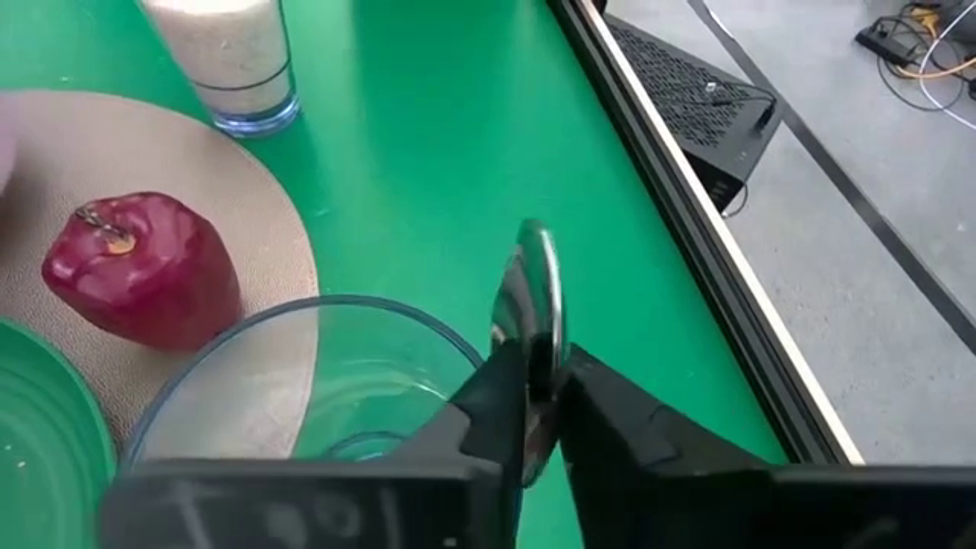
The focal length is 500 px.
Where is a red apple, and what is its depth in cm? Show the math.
Pixel: (141, 270)
Endpoints: (110, 333), (192, 210)
Apparent size = √((192 − 110)² + (333 − 210)²) = 148 px
Physical size ≈ 6.4 cm
Distance = focal length × physical size ÷ apparent size = 500 × 6.4 ÷ 148 = 21.6 cm
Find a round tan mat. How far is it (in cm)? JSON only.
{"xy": [252, 229], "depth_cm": 30.6}
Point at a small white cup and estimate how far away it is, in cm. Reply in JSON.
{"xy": [226, 54], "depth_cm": 28.5}
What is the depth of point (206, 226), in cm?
22.6
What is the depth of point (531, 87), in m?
0.402
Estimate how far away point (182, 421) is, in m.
0.112
